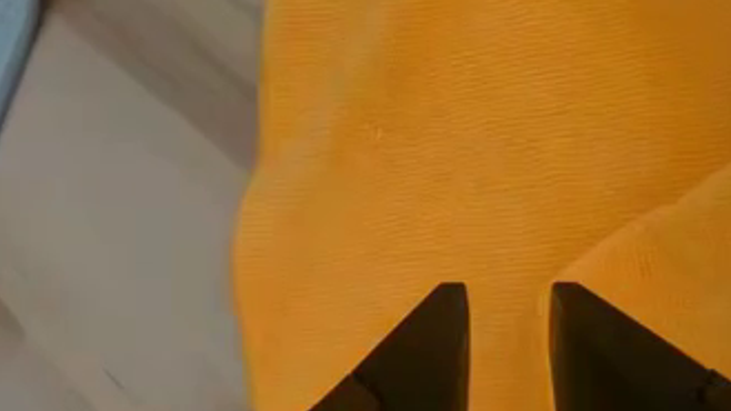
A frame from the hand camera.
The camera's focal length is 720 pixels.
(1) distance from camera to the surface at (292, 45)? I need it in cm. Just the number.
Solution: 27
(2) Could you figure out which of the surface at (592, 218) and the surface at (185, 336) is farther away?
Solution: surface at (185, 336)
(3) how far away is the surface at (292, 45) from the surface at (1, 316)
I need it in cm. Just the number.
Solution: 17
